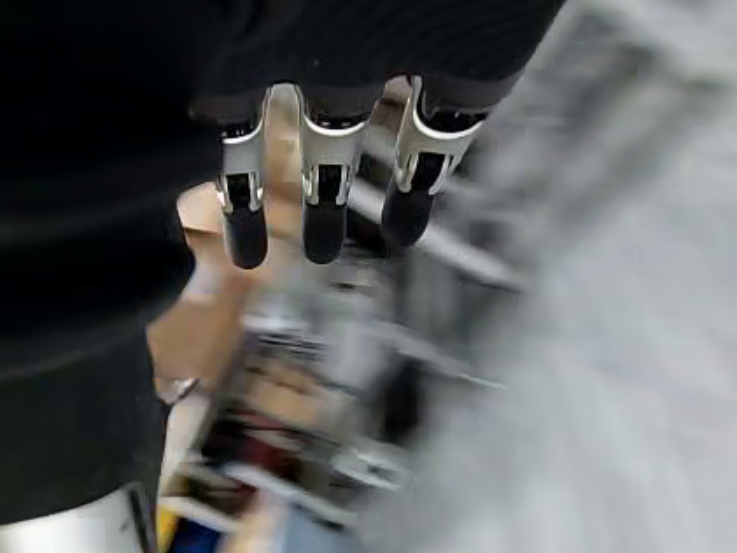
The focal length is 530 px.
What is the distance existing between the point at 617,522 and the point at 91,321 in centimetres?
98.9

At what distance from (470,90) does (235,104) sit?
41mm

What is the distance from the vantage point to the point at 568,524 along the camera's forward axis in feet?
3.07

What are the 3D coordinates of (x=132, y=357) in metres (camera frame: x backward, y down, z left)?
(-0.069, 0.011, 0.033)

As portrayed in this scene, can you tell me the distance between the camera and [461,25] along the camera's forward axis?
0.07 metres

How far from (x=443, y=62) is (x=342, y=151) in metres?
0.07

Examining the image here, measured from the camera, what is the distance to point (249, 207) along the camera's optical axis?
0.508ft

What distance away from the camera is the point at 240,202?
0.496ft

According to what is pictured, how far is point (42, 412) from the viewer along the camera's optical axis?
0.203 ft

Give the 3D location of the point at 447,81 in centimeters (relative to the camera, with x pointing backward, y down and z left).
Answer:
(-9.7, -3.3, -1.3)

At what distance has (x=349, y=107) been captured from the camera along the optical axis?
12.0 centimetres

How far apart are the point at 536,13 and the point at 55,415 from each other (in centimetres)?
7.9

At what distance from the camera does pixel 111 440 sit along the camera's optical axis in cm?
7.2

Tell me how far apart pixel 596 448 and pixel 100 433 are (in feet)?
3.43

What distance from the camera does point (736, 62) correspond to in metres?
1.16

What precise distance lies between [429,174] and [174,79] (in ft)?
0.37

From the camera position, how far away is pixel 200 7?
4.8 cm

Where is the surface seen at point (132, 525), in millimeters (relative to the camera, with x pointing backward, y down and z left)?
(-92, 49, 46)
